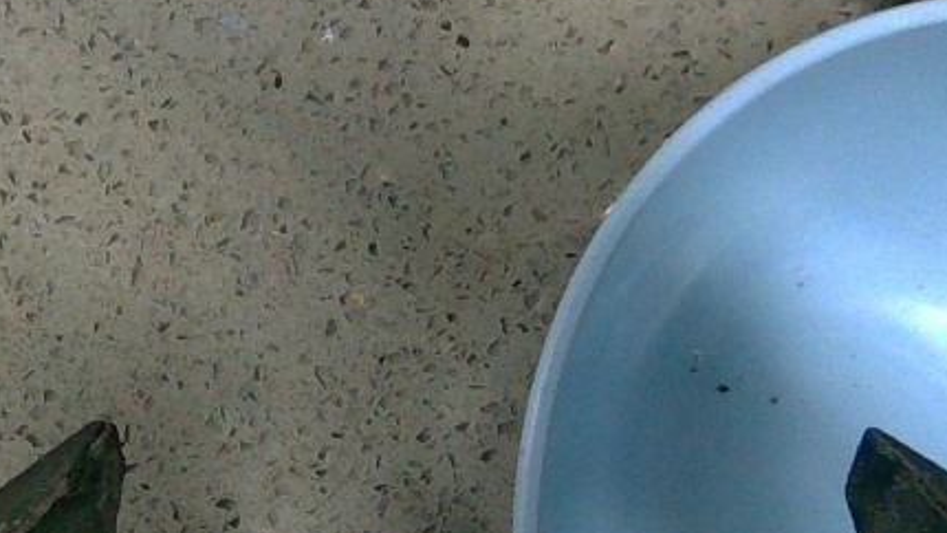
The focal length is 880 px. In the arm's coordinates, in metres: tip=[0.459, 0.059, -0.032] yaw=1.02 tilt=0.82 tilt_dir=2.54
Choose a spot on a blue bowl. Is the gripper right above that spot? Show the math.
Blue bowl: pixel (862, 245)
Where the gripper would land: (486, 456)
Gap right in the image ≈ 0.069 m
Gap up in the image ≈ 0.040 m
Image right, in the arm's axes = (cos(yaw), sin(yaw)) = (cos(1.02), sin(1.02)) = (0.523, 0.852)
Image up, in the arm's axes = (-sin(yaw), cos(yaw)) = (-0.852, 0.523)
Move = gap right × image right + gap up × image up = 0.069 × (0.523, 0.852) + 0.040 × (-0.852, 0.523) = (0.002, 0.080) m
Target = tip + move = (0.459, 0.059) + (0.002, 0.080) = (0.461, 0.139) m
Length of the move = √(0.002² + 0.080²) = 0.080 m
Lined up (within 0.02 m)? 0.080 ≥ 0.02, so no
